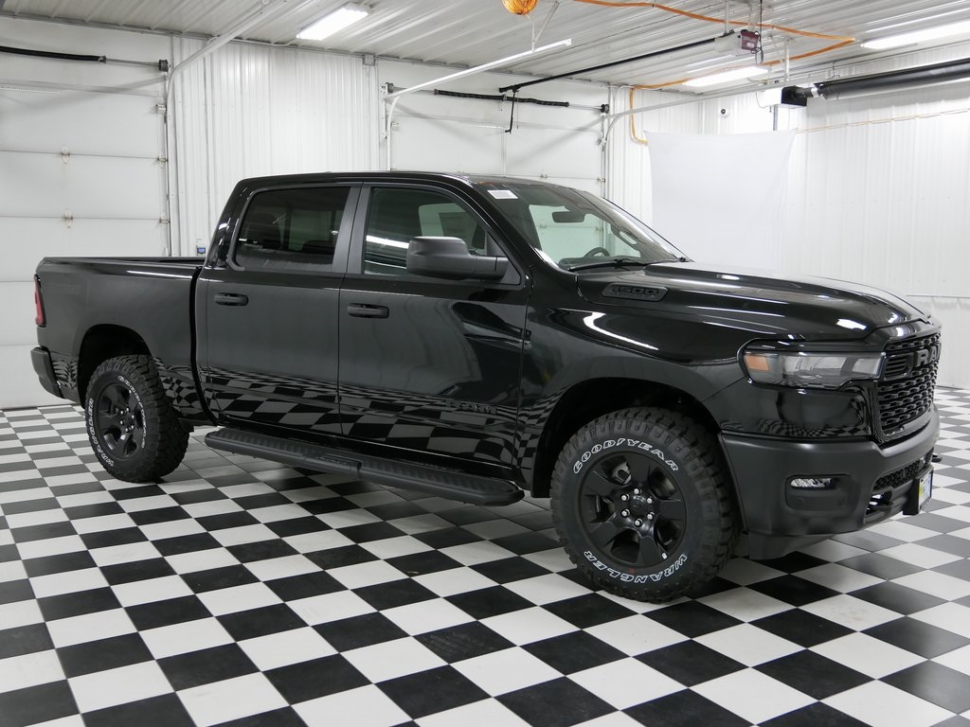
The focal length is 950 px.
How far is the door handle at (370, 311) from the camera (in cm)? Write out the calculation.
Opposite edges: (346, 309), (389, 313)
Physical span ≈ 21.5 cm
Span in the image = sqrt((389 - 346)^2 + (313 - 309)^2) = 43 px
Distance = focal length * physical span / span in the image = 950 * 21.5 / 43 = 475.0 cm
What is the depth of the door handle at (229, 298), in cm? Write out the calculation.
Opposite edges: (213, 298), (248, 300)
Physical span ≈ 19.7 cm
Span in the image = sqrt((248 - 213)^2 + (300 - 298)^2) = 35 px
Distance = focal length * physical span / span in the image = 950 * 19.7 / 35 = 534.7 cm
